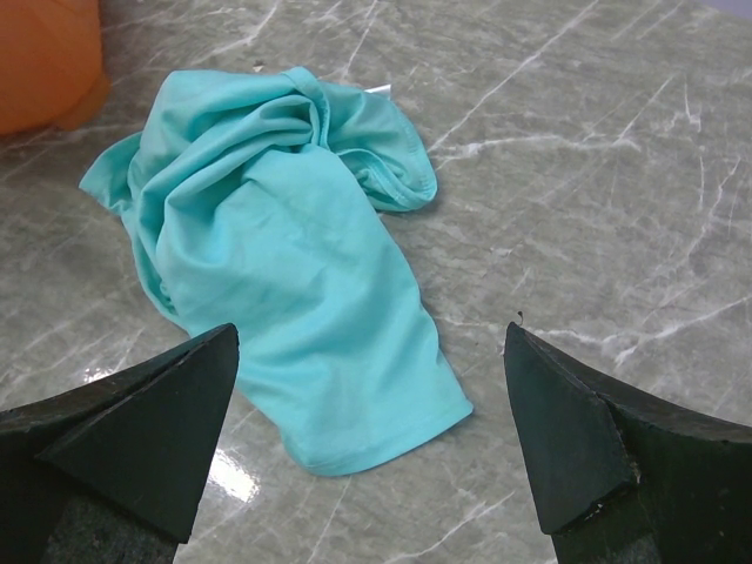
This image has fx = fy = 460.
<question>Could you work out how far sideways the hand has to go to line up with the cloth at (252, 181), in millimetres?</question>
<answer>Roughly 96 mm to the left for the cloth at (252, 181).</answer>
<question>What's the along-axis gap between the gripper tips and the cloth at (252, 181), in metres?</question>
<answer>It's 0.197 m.</answer>
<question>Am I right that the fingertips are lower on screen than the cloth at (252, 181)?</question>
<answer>Yes.</answer>
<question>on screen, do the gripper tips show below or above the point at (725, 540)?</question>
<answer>In the image, the gripper tips are above the point at (725, 540).</answer>
